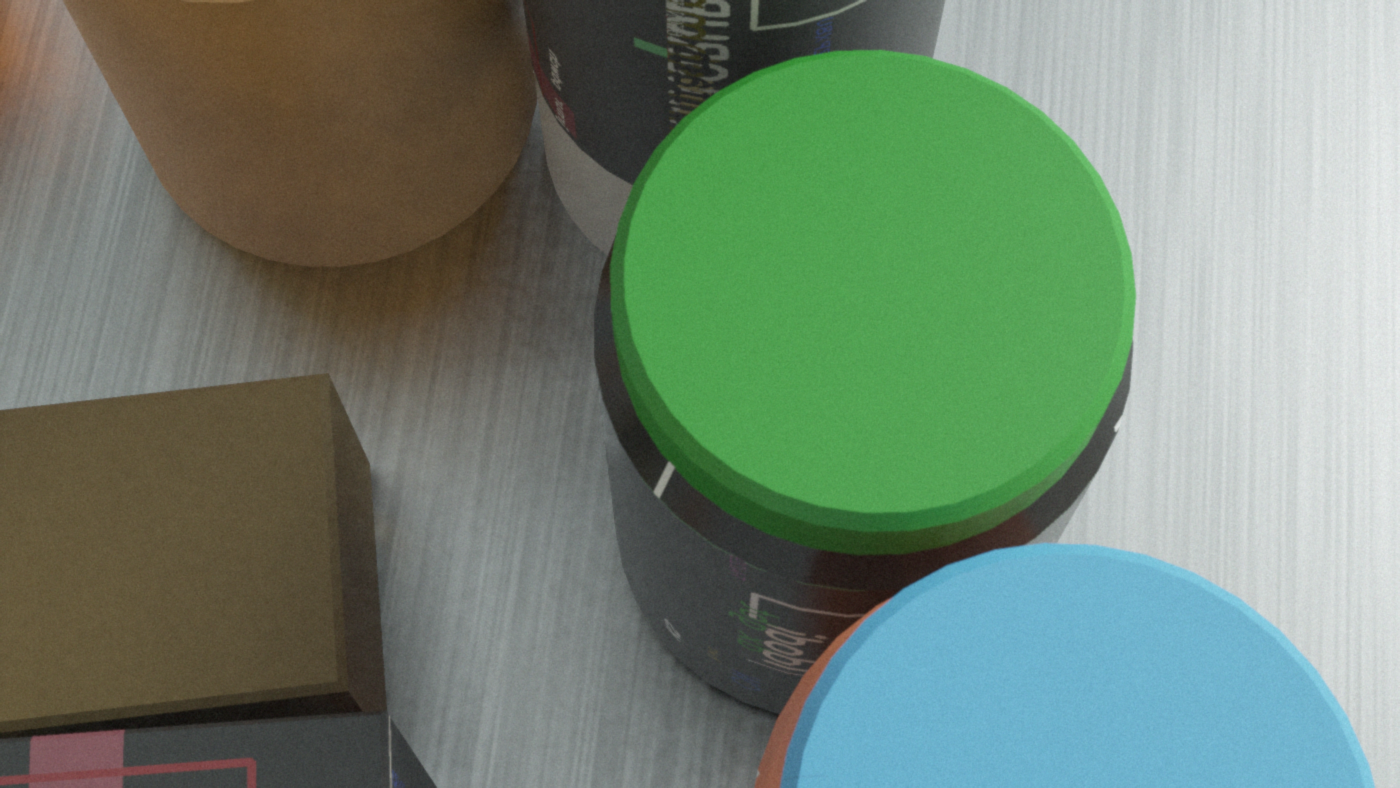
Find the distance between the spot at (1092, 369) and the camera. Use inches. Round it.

11

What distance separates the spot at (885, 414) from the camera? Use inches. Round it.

11

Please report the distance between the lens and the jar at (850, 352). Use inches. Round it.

11

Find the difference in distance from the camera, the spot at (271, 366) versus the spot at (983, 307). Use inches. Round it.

5

